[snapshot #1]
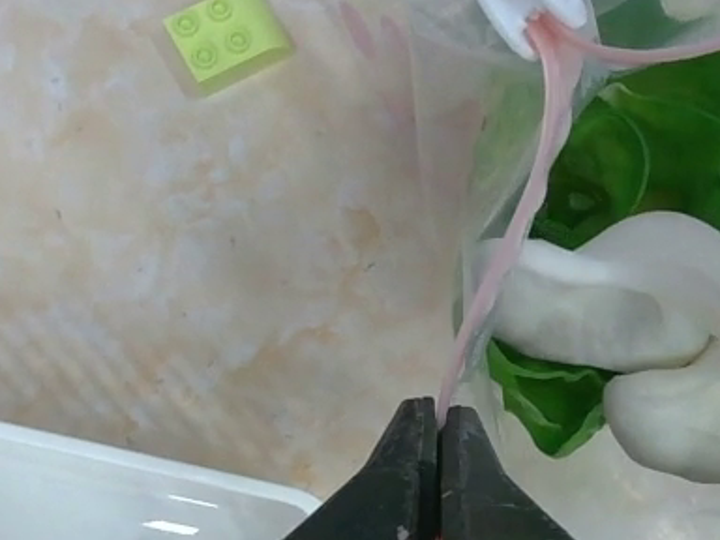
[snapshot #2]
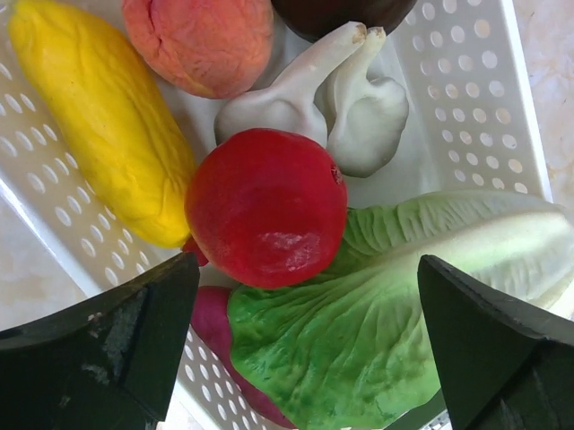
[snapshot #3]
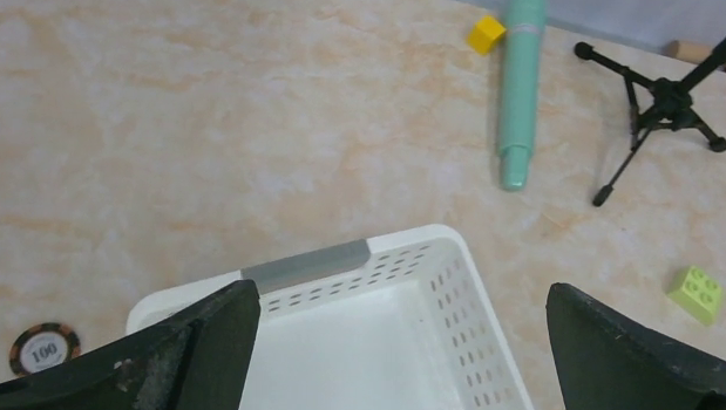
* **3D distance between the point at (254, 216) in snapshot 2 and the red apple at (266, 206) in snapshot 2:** 6 mm.
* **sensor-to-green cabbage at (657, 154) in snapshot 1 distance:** 224 mm.
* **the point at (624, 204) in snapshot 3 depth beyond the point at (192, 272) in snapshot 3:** 101 mm.
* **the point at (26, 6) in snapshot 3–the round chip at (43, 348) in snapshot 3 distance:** 295 mm.
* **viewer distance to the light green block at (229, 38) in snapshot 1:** 363 mm.
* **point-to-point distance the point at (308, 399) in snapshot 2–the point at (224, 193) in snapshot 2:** 107 mm.
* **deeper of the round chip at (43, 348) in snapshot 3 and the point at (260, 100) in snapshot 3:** The point at (260, 100) in snapshot 3.
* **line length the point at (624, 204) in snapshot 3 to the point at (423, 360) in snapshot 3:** 263 mm.
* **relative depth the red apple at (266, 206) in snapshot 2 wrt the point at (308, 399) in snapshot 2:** -31 mm.
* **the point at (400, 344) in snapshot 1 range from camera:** 371 mm.
